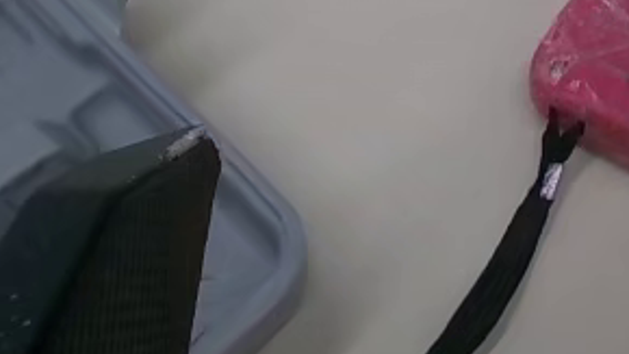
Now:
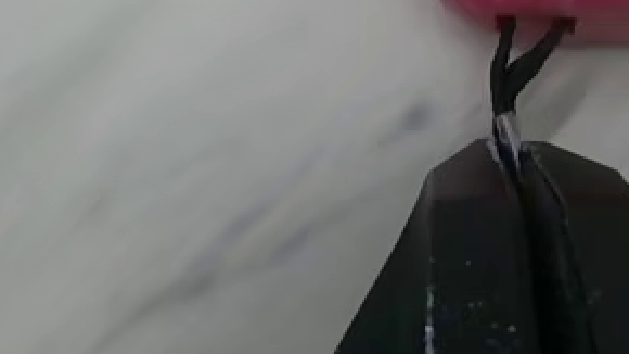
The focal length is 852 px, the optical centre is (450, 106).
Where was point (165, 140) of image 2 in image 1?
out of view
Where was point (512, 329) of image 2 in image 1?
on the gripper
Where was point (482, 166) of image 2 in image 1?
on the gripper
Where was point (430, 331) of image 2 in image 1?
on the gripper
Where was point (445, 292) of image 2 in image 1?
on the gripper
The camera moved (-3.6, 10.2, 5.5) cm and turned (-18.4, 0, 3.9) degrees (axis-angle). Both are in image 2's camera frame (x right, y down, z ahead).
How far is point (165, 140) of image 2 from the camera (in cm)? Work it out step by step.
In image 1: out of view, so can't triangulate
Estimated depth ≈ 10.7 cm
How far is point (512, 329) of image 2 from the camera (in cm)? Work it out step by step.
In image 1: it moves with the camera, so can't triangulate
Estimated depth ≈ 6.5 cm
